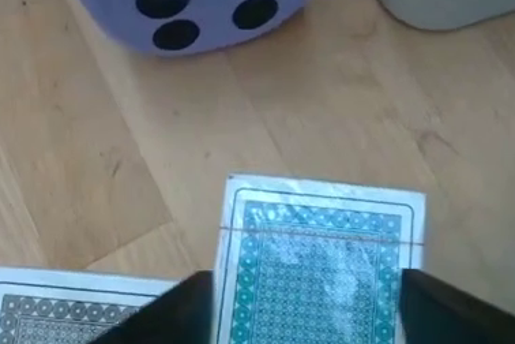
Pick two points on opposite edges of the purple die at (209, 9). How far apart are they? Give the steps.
Real size ≈ 7.2 cm
Edge pixels: (89, 9), (297, 9)
Size in pixels = 297 - 89 = 208 px
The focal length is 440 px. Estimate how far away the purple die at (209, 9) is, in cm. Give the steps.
Distance = focal length · real size / size in pixels = 440 · 7.2 / 208 = 15.2 cm
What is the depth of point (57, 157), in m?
0.17
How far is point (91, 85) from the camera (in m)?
0.18
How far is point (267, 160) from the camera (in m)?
0.17
